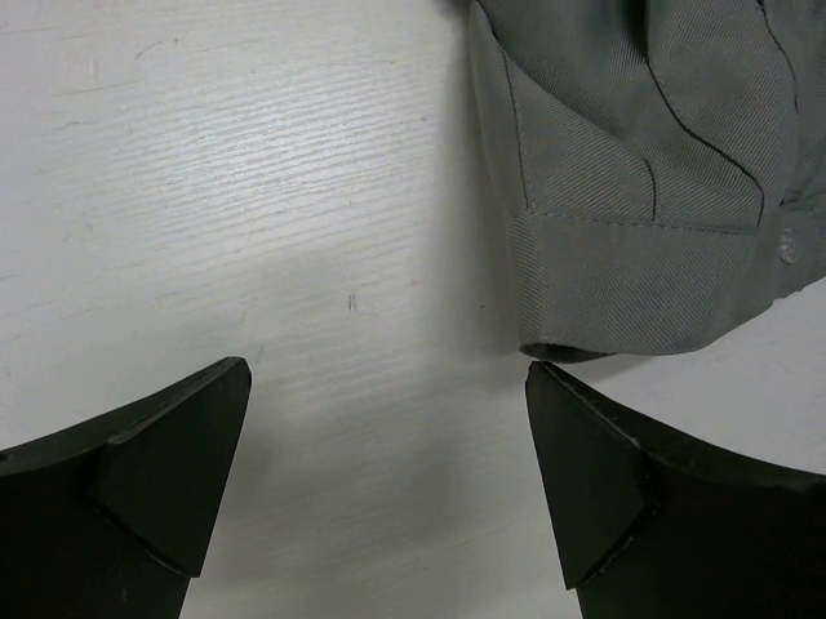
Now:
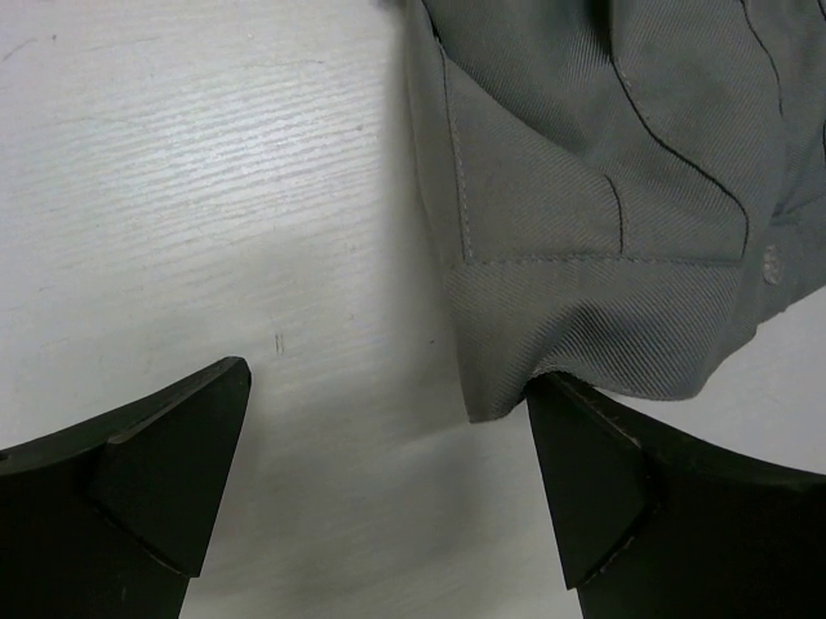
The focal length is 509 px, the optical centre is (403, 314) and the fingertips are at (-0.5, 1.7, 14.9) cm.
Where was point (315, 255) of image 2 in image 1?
[385, 228]
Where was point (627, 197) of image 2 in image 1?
[660, 175]
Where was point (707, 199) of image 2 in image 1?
[729, 178]
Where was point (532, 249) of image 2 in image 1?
[582, 209]
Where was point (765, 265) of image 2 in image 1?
[782, 245]
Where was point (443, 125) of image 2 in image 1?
[507, 106]
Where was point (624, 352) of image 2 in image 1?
[653, 306]
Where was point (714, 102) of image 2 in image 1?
[736, 97]
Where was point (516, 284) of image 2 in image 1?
[569, 235]
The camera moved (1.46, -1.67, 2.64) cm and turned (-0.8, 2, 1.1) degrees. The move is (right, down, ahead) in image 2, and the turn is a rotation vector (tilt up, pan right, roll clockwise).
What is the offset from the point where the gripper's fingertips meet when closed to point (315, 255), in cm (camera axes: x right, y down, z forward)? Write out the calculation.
Match in image 1: (385, 228)
Lens distortion: small
With the camera's turn undone = (385, 228) rotated by (0.8, -2, -1.1) degrees = (365, 221)
Parallax in x = 365 - 315 = 50 px
Pixels from centre = 365 - 403 = -38 px
Depth = (focal length · move right - pixels from centre · move ahead) / parallax = (509 · 1.46 - (-38) · 2.64) / 50 = (743.14 - (-100.32)) / 50 = 843.46 / 50 = 16.9 cm
Right of the camera = (x - centre x) · depth / focal length = (315 - 403) · 16.9 / 509 = -2.9 cm
Down from the camera = (y - centre y) · depth / focal length = (255 - 314) · 16.9 / 509 = -2.0 cm
From the fingertips = (right, down, depth) - fingertips = (-2.9, -2.0, 16.9) - (-0.5, 1.7, 14.9) = (-2.4, -3.7, 2.0) cm
Between the fingers? no
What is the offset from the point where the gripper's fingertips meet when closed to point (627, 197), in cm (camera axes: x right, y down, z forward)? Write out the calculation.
Match in image 1: (660, 175)
Lens distortion: small
With the camera's turn undone = (660, 175) rotated by (0.8, -2, -1.1) degrees = (636, 165)
Parallax in y = 165 - 197 = -32 px
Pixels from centre = 165 - 314 = -149 px
Depth = (focal length · move down - pixels from centre · move ahead) / parallax = (509 · (-1.67) - (-149) · 2.64) / (-32) = (-850.03 - (-393.36)) / (-32) = -456.67 / (-32) = 14.3 cm
Right of the camera = (x - centre x) · depth / focal length = (627 - 403) · 14.3 / 509 = 6.3 cm
Down from the camera = (y - centre y) · depth / focal length = (197 - 314) · 14.3 / 509 = -3.3 cm
From the fingertips = (right, down, depth) - fingertips = (6.3, -3.3, 14.3) - (-0.5, 1.7, 14.9) = (6.8, -5.0, -0.6) cm
Between the fingers? no
